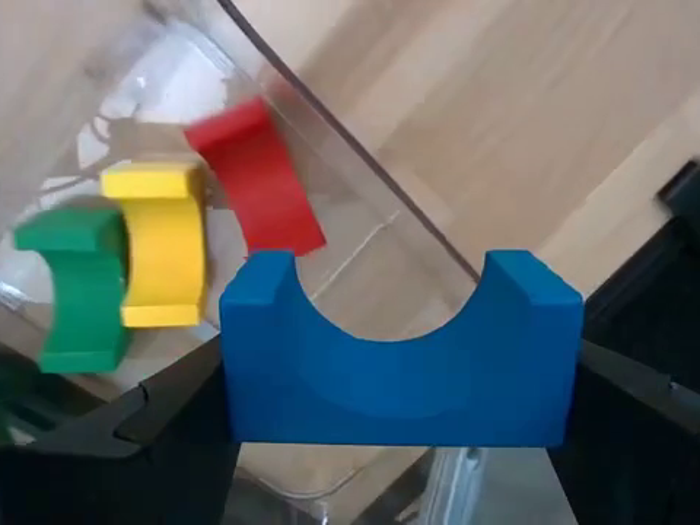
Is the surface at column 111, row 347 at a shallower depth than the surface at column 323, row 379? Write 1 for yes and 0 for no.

0

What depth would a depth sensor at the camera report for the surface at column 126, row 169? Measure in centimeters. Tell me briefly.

Close to 18.2 cm.

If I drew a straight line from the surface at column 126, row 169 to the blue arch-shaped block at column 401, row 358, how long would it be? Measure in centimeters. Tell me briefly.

Around 14.1 cm, point to point.

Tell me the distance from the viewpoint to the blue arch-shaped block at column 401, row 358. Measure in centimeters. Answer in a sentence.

That's 9.6 cm.

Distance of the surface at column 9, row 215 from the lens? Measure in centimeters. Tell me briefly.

Estimated at 19.5 cm.

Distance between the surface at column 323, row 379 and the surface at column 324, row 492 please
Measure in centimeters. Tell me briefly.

Somewhere around 22.3 cm.

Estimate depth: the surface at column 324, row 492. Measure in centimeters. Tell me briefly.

Maybe 27.6 cm.

